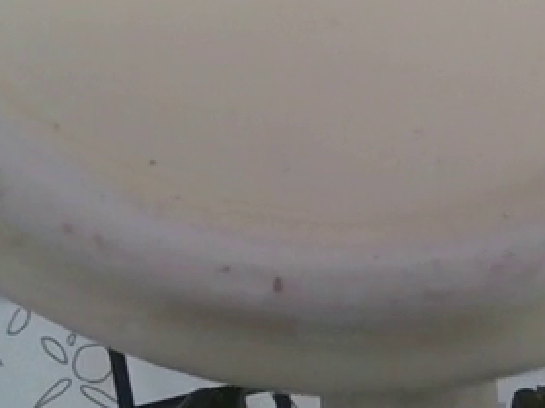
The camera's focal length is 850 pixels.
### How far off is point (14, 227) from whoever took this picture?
~6.3 cm

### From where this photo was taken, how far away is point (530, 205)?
~5.7 cm

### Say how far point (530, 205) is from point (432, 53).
~1.3 cm

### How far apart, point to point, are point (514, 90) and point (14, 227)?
~3.7 cm

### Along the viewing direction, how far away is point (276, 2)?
~6.1 cm

